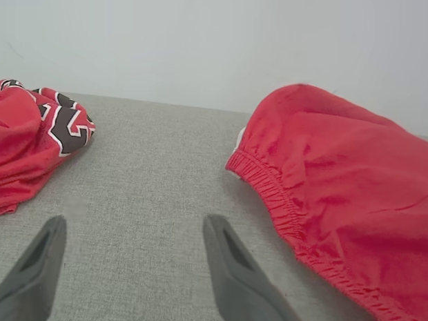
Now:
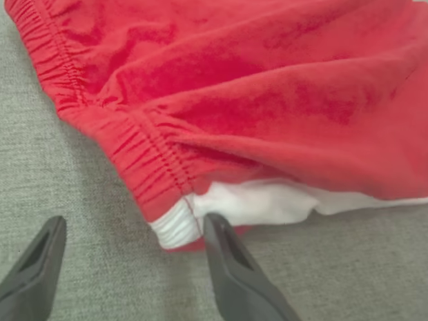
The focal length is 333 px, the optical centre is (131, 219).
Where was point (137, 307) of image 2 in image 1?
out of view
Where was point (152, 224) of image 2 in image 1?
out of view
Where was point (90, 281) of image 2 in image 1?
out of view
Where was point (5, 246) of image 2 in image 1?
out of view
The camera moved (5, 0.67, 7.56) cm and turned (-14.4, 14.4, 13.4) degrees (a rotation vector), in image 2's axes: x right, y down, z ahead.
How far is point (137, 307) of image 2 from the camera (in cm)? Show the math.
Same point in image 1: out of view, so can't triangulate
Depth by eye: about 11.6 cm
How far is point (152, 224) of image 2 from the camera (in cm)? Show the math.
Same point in image 1: out of view, so can't triangulate
Depth by eye: about 11.6 cm
